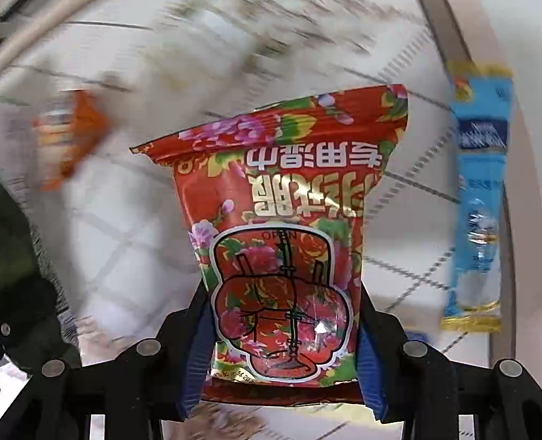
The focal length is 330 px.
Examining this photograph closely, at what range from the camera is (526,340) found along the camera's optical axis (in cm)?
16.4

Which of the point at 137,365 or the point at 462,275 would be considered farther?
the point at 462,275

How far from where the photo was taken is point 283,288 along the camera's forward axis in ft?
0.31

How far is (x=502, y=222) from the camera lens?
0.16 m

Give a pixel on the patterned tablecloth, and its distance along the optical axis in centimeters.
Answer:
(133, 243), 22.2 centimeters

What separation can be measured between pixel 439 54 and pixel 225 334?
0.19 meters

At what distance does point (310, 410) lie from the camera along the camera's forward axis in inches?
7.98

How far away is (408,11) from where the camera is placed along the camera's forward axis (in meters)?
0.16

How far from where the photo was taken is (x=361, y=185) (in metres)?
0.09

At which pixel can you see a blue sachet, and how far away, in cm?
[477,200], 15.1 cm

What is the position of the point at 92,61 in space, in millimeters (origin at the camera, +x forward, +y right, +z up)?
(220, -147, 127)

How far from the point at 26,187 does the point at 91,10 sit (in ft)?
0.57

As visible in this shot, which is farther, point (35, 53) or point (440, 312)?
point (35, 53)

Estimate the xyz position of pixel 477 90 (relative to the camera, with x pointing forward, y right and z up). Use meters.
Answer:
(0.138, 0.107, 0.066)

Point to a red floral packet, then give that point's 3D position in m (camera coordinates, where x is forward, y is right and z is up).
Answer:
[283, 238], at (0.093, 0.004, -0.005)

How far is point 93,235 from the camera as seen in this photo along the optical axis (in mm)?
232

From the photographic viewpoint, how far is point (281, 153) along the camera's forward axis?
88mm

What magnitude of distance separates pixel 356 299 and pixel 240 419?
185mm

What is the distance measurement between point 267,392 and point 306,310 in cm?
3.9

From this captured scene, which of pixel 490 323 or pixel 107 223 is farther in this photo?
pixel 107 223
